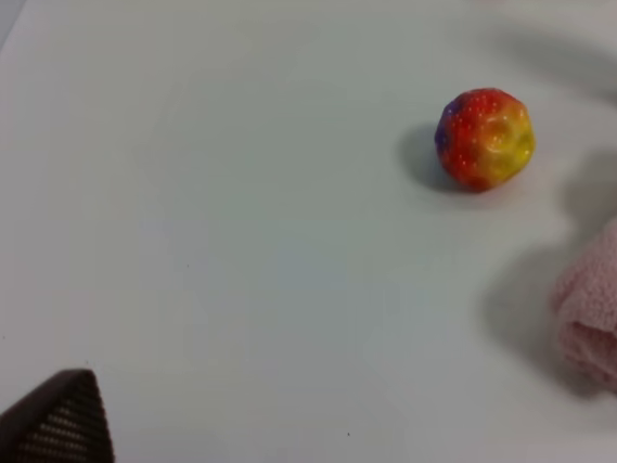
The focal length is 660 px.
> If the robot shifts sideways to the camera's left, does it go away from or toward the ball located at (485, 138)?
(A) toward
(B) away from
B
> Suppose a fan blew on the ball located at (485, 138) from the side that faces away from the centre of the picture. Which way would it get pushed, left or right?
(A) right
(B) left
B
